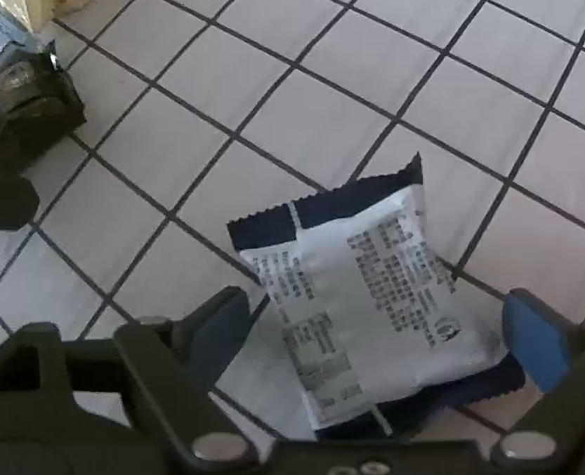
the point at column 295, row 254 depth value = 15.5 cm
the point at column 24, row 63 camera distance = 18.9 cm
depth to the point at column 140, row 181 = 19.1 cm
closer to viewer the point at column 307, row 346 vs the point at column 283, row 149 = the point at column 307, row 346
